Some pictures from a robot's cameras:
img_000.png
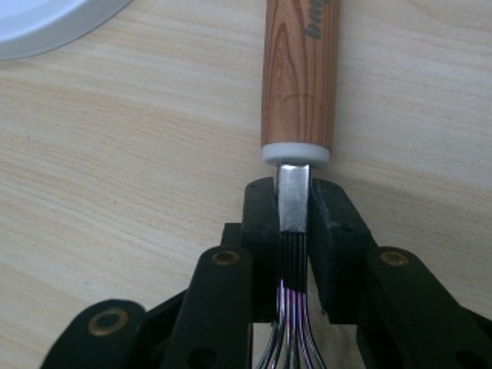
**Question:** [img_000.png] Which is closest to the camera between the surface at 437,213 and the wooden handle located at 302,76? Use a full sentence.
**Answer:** Looking at the surface at 437,213 and the wooden handle located at 302,76, the camera sits closer to the wooden handle located at 302,76.

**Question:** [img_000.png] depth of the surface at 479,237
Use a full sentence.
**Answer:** The surface at 479,237 has a depth from the camera of 97 mm.

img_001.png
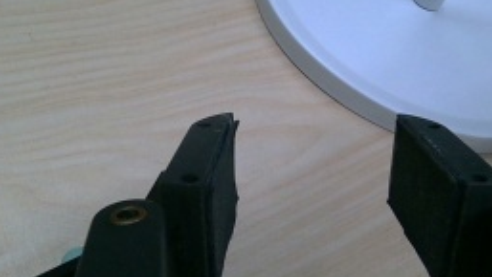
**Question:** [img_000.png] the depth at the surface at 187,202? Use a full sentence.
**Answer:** The camera's distance to the surface at 187,202 comes out to 126 mm.

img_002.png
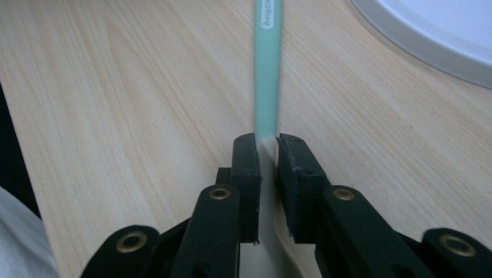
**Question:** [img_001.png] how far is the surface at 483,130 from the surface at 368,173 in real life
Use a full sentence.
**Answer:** The straight-line distance between the surface at 368,173 and the surface at 483,130 is 65 mm.

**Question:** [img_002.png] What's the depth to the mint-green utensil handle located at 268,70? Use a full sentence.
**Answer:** The camera is separated from the mint-green utensil handle located at 268,70 by 132 mm.

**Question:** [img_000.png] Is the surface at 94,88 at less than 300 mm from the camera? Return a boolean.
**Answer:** true

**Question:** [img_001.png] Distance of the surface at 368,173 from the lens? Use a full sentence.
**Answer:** In camera coordinates, the surface at 368,173 has a depth of 179 mm.

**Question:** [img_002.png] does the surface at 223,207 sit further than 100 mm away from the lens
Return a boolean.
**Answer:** false

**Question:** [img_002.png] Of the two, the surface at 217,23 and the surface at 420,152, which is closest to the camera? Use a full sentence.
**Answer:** Between the surface at 420,152 and the surface at 217,23, the nearer to the camera turns out to be the surface at 420,152.

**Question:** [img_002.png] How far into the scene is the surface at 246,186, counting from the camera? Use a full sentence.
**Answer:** The distance from the camera to the surface at 246,186 is 73 mm.

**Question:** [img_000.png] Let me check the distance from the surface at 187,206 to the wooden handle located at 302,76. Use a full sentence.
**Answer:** The direct distance between the surface at 187,206 and the wooden handle located at 302,76 works out to 68 mm.

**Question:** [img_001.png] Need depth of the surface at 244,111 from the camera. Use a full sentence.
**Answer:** From the lens, the surface at 244,111 is about 187 mm away.

